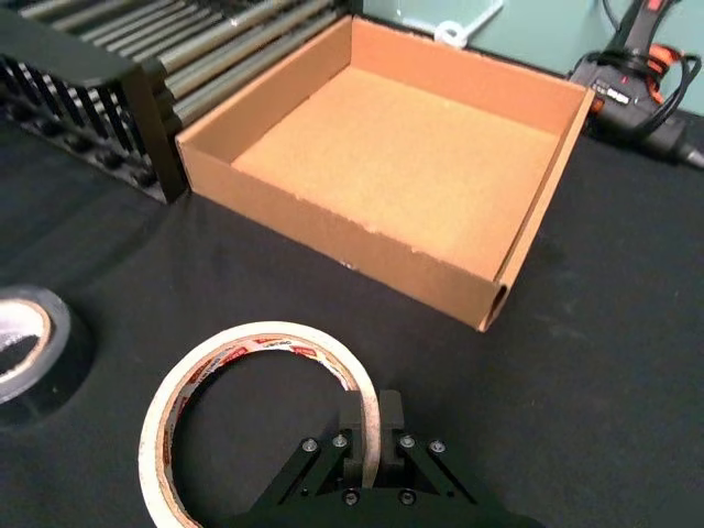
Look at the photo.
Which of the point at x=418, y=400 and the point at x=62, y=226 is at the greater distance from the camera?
The point at x=62, y=226 is the more distant one.
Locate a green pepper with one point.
I can't spot any green pepper.
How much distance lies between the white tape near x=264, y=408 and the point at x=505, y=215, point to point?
It comes to 0.183 metres.
